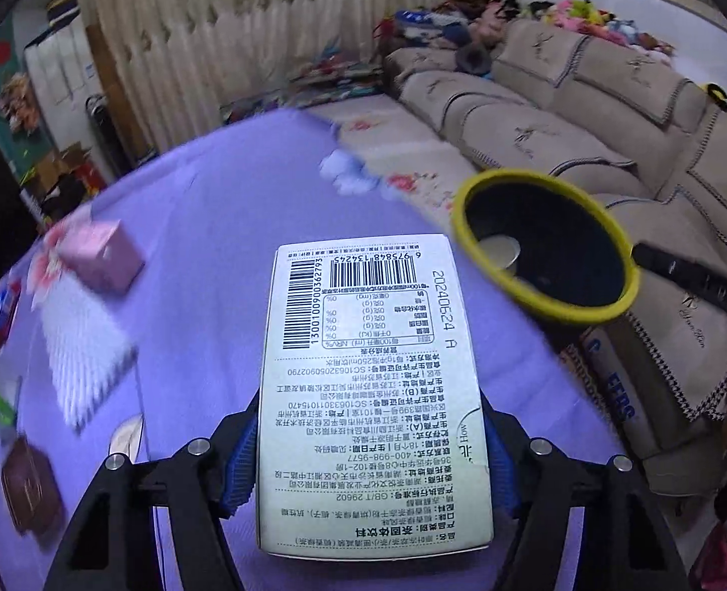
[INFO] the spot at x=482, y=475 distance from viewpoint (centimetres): 7
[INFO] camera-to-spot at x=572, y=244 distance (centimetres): 35
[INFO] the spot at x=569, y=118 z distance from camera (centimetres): 107
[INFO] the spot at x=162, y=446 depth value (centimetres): 13
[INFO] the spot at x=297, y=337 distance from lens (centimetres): 10
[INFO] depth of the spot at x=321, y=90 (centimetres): 197
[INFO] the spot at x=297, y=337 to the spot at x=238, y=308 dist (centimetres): 10
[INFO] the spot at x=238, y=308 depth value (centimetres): 19
